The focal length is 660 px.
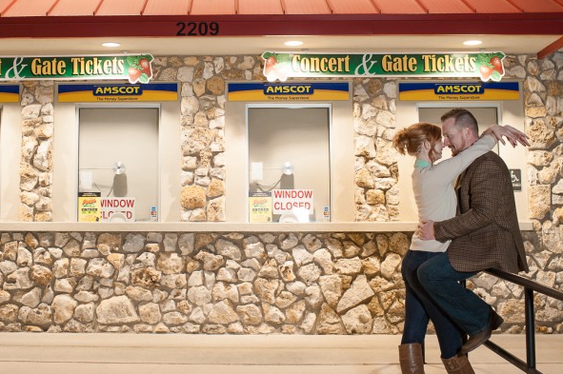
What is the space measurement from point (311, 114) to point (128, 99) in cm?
230

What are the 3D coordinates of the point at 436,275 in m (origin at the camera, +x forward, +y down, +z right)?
(4.88, 0.62, 1.08)

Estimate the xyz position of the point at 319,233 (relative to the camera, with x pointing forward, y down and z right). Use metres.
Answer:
(8.07, 0.55, 0.44)

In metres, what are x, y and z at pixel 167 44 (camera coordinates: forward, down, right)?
(7.56, -1.68, -1.34)

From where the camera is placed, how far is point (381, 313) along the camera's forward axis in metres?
8.16

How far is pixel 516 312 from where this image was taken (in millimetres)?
8333

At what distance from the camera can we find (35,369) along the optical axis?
6.27m

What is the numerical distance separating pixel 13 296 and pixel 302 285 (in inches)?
137

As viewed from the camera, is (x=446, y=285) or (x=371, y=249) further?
(x=371, y=249)

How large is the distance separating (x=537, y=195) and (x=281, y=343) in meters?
3.60

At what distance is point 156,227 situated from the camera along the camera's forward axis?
25.8ft

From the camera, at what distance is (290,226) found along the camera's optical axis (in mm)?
7970

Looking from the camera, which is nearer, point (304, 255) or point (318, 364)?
point (318, 364)

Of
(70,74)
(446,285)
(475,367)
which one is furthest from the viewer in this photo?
(70,74)

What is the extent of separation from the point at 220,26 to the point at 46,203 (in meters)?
3.10

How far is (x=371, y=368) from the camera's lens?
6.62 m

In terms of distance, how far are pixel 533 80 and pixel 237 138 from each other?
3.73 m

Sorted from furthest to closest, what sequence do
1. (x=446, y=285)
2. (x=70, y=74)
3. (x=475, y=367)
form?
(x=70, y=74) → (x=475, y=367) → (x=446, y=285)

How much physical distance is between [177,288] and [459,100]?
4.16 meters

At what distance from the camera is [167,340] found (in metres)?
7.62

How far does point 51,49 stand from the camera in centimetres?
770

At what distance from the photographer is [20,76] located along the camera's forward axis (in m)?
7.84

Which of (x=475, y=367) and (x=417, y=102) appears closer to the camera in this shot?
(x=475, y=367)
